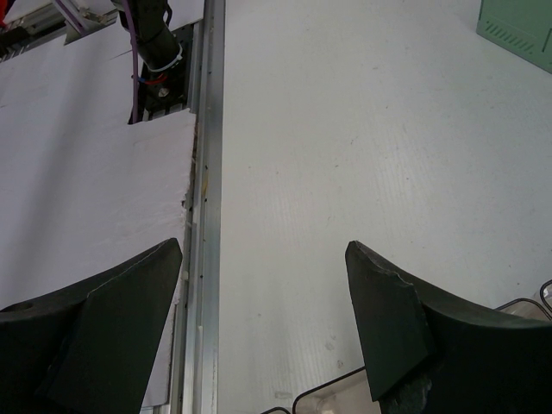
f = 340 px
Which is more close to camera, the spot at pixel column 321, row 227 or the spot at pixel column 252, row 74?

the spot at pixel column 321, row 227

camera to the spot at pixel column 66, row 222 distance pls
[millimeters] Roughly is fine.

roughly 461mm

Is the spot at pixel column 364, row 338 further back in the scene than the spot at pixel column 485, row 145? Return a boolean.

false

